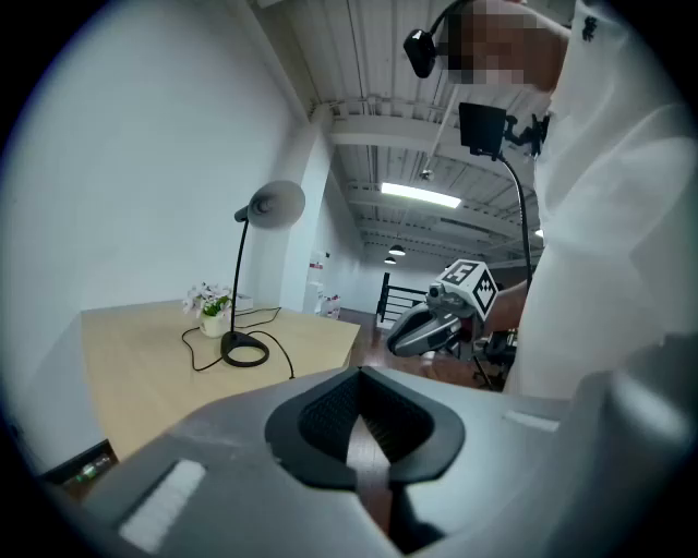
Prompt: Find the depth of the spot at pixel column 227, row 320.
Response: ~49cm.

Prompt: Which is closer: the spot at pixel column 371, row 280, the spot at pixel column 335, row 237?
Response: The spot at pixel column 335, row 237.

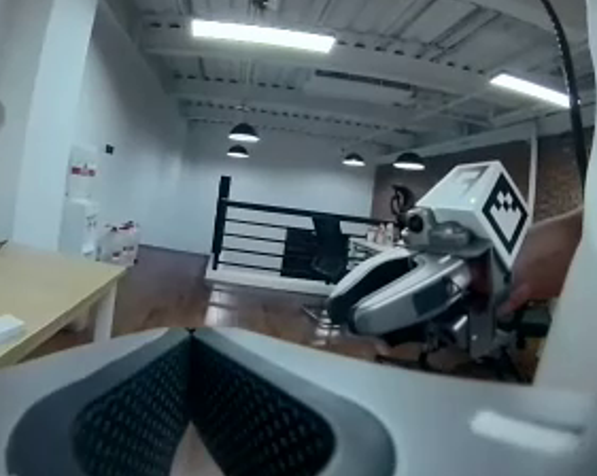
Prompt: Find the depth of the spot at pixel column 368, row 158.
Response: ~486cm.

Prompt: Which is closer: the spot at pixel column 75, row 151, the spot at pixel column 413, row 111?
Response: The spot at pixel column 75, row 151.

